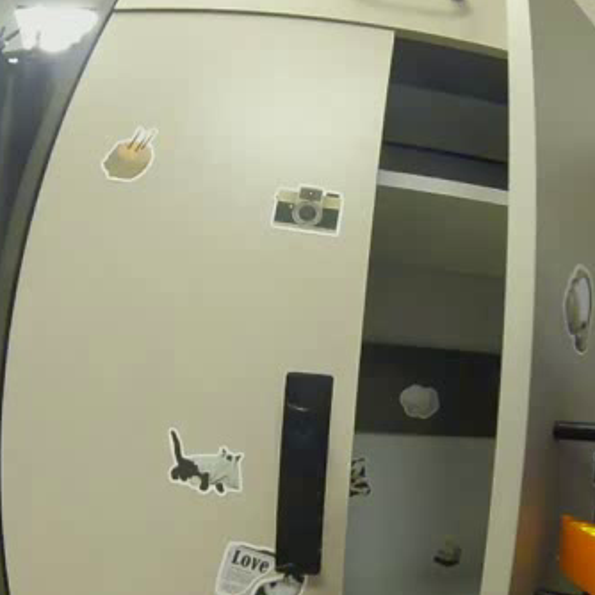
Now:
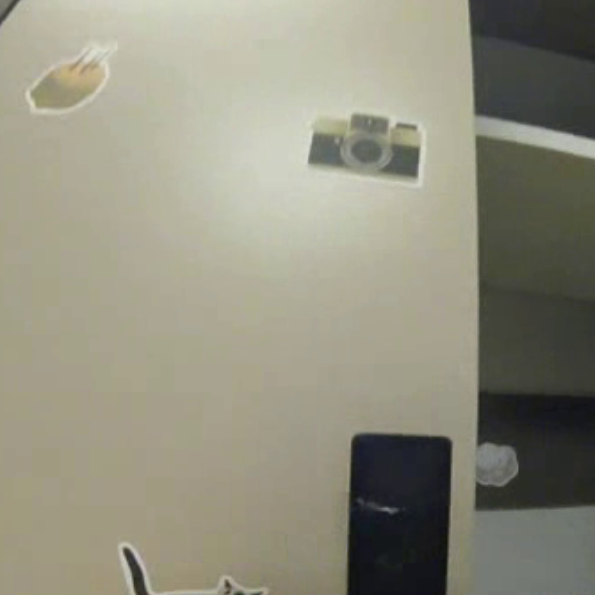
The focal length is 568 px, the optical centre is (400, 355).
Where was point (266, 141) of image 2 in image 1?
[249, 206]
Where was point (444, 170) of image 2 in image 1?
[353, 221]
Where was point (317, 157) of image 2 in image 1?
[279, 218]
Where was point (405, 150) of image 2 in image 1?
[330, 211]
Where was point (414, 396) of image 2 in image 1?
[322, 352]
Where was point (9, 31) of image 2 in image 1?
[80, 103]
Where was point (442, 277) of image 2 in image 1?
[343, 288]
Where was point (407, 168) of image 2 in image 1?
[330, 223]
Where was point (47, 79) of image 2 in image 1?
[113, 153]
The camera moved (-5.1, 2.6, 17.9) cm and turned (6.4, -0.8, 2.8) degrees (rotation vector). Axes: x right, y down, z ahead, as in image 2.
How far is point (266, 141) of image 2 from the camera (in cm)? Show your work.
In image 1: (249, 206)
Lens distortion: too large to triangulate
Depth ≈ 21.2 cm
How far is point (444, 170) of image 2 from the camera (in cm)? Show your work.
In image 1: (353, 221)
Lens distortion: too large to triangulate
Depth ≈ 22.5 cm
